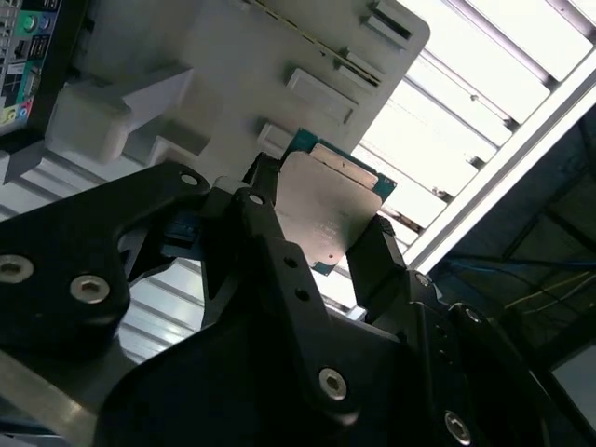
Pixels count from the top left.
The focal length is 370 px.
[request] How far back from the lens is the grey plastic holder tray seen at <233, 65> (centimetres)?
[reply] 28.0 centimetres
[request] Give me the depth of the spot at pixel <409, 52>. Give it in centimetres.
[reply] 27.3 centimetres
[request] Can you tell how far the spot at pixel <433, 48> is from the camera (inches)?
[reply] 11.0 inches
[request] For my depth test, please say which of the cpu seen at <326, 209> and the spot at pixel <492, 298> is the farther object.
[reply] the spot at pixel <492, 298>
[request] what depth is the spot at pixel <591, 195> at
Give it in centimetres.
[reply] 118.0 centimetres
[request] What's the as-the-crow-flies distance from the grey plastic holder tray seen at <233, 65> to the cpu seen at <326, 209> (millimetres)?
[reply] 179 millimetres
